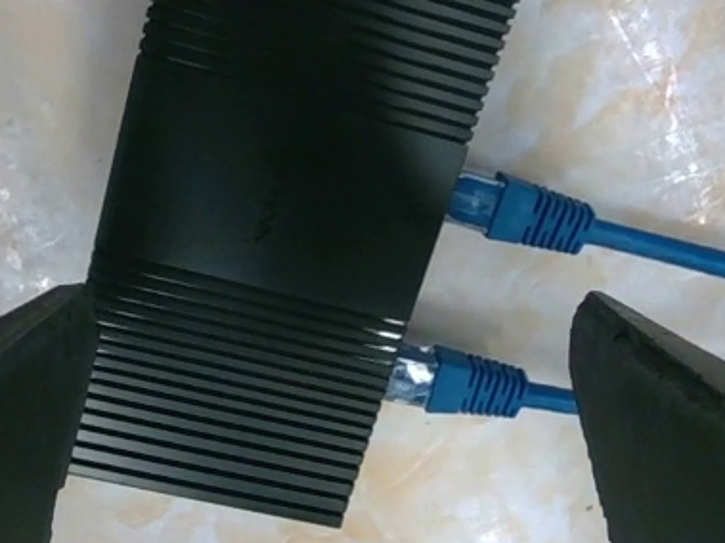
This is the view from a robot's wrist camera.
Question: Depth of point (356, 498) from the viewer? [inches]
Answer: 8.5 in

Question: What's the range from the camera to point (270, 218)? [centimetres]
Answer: 15.8 cm

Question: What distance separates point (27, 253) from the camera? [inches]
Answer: 7.2 in

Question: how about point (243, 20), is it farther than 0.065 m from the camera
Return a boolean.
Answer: true

